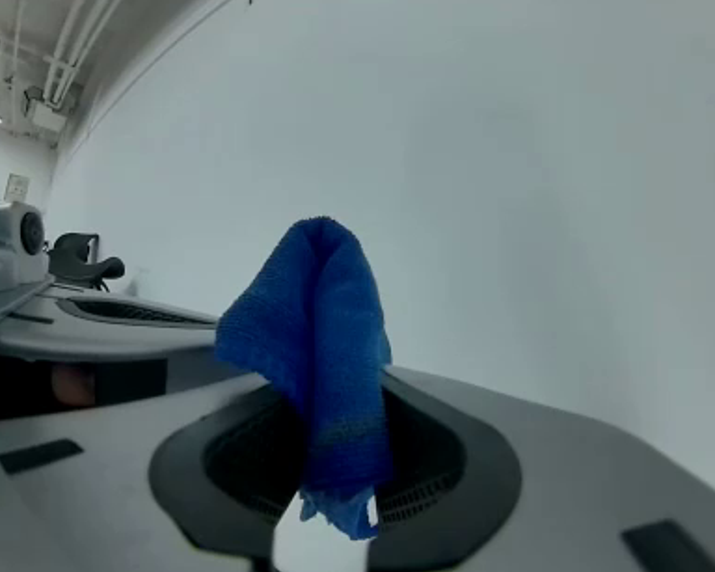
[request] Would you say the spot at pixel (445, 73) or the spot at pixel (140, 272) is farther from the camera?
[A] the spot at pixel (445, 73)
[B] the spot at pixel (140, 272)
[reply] [B]
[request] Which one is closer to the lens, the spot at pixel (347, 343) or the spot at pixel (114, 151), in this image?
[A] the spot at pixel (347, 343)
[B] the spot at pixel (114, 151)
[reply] [A]
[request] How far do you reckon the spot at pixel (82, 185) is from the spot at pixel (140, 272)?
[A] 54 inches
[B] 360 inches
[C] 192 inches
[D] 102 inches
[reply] [A]
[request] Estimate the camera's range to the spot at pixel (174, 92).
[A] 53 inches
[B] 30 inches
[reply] [B]
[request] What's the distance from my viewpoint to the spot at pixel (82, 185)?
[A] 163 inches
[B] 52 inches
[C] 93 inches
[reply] [B]
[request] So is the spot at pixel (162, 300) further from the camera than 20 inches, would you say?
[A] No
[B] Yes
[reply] [B]
